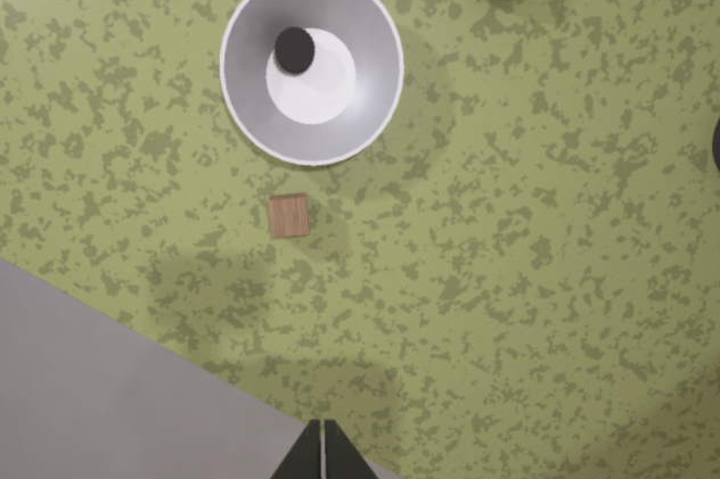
Relative to my fingers, the cap is on my left.
The planar move that aligns the end effector with the cube at 288,215 is 2.3 cm to the left and 2.2 cm up.
In my own camera frame, to point at the point at 629,0 I have to go up.
Along where the gripper points, the separation between its tips and the cap is 23.5 cm.
